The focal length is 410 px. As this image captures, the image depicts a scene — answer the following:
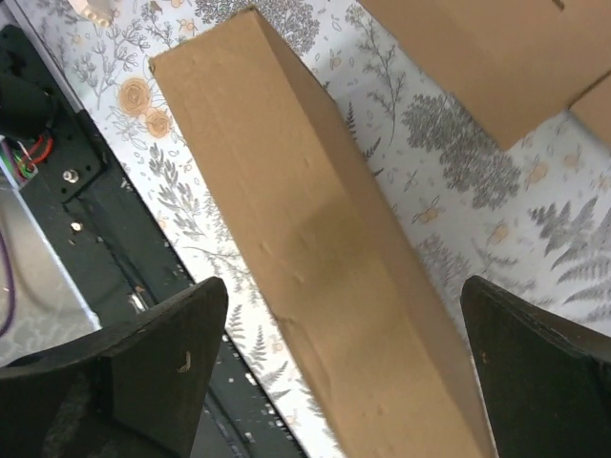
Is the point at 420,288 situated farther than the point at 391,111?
No

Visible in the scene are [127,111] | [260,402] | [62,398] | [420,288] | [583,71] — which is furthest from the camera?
[127,111]

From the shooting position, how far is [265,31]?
20.8cm

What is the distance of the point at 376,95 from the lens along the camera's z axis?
0.367 metres

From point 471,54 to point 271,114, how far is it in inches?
7.93

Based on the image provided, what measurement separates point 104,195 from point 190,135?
29.3cm

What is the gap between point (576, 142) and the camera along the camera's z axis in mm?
316

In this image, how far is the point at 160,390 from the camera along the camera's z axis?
3.95 inches

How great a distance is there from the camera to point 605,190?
31.0 cm

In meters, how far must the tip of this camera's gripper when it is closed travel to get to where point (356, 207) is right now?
0.056

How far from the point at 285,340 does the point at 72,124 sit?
15.29 inches

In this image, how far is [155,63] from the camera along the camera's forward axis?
0.216 m

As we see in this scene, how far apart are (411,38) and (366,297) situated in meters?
0.220

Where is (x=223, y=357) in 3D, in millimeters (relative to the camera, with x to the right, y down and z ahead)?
(-81, 129, 422)

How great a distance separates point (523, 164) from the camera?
1.080 ft

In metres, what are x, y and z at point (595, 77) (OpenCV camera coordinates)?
(0.222, -0.117, 0.295)

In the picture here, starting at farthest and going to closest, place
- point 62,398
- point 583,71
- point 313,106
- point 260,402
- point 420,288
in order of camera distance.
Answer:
point 260,402
point 583,71
point 420,288
point 313,106
point 62,398

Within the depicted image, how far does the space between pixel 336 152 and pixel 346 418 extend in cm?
13.7

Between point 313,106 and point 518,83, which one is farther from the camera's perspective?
point 518,83

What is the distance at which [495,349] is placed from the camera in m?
0.111

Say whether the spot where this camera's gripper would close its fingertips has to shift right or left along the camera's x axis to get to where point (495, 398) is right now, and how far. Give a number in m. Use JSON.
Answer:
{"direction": "right", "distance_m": 0.040}

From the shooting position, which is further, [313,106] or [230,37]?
[313,106]

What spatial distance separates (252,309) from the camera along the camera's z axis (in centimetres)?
41.1

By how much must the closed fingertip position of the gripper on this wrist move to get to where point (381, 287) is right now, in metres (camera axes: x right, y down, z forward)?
(0.021, 0.007, 0.041)

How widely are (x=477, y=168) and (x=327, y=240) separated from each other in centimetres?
20.8

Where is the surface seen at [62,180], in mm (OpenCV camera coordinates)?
(-259, -52, 468)

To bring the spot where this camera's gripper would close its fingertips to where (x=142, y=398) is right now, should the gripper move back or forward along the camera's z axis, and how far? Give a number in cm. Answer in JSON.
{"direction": "back", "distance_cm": 5.6}
